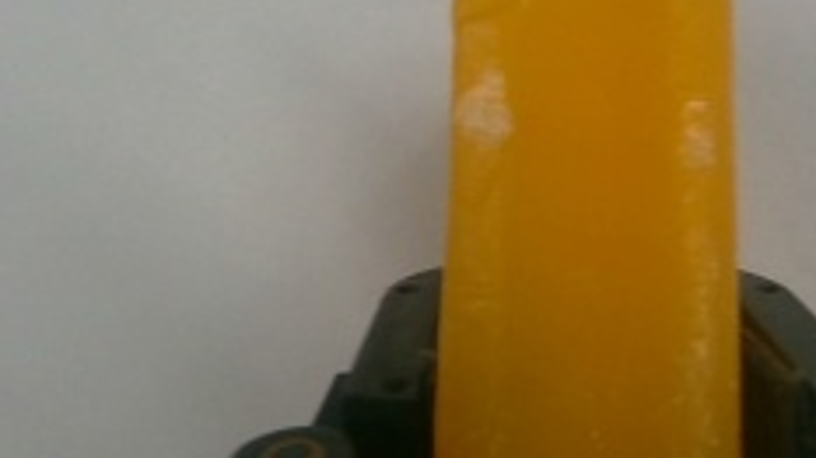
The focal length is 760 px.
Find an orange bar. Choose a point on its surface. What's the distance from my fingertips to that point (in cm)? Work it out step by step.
Where the fingertips would meet: at (577, 330), depth ~ 11.2 cm
Orange bar: at (586, 403), depth ~ 7.4 cm
Ahead = object depth - fingertip depth = 7.4 - 11.2 = -3.8 cm
Right of the fingertips ~ -0.2 cm
Down from the fingertips ~ 0.5 cm
Total distance = sqrt(ahead**2 + right**2 + down**2) = sqrt((-3.8)**2 + (-0.2)**2 + 0.5**2) = 3.8 cm
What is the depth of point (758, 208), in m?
0.141
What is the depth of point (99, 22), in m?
0.147
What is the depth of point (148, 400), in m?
0.138
